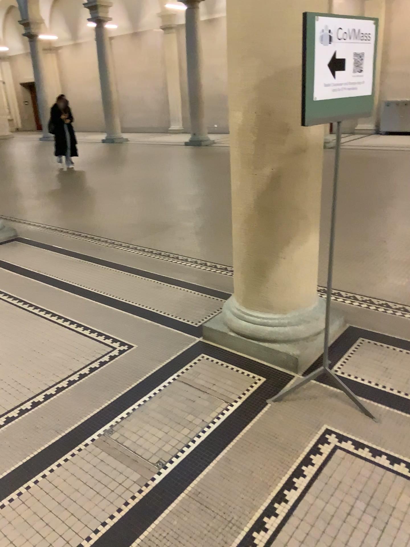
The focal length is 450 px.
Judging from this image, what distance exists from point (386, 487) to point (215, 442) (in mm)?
760

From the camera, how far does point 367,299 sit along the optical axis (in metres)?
3.52

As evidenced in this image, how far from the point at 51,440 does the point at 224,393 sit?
92 centimetres

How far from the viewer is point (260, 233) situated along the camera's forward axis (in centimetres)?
264

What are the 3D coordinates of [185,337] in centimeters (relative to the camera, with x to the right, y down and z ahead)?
(-13, 48, 311)

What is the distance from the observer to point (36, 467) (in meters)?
2.06

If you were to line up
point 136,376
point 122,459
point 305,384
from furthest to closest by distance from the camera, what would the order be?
point 136,376 > point 305,384 > point 122,459

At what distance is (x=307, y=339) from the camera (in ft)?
9.14

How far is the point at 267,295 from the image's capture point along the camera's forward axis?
2.77 metres

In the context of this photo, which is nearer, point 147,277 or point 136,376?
point 136,376

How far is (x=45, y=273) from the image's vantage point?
4.39 m

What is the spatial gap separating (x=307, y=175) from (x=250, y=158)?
352 millimetres

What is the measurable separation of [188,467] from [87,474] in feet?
1.47

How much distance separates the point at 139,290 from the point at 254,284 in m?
1.41

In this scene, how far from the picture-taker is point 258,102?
2.38 meters

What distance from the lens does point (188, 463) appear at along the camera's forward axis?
6.70 feet

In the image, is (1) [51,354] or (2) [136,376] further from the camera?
(1) [51,354]

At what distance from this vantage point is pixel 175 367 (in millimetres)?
2777

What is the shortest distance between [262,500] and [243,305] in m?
1.25

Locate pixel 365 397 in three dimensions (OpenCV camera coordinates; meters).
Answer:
(0.85, 0.68, 2.38)

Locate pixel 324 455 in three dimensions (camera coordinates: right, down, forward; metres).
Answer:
(0.54, 0.85, 2.05)

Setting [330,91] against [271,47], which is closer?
[330,91]

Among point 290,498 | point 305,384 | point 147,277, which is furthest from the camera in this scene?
point 147,277
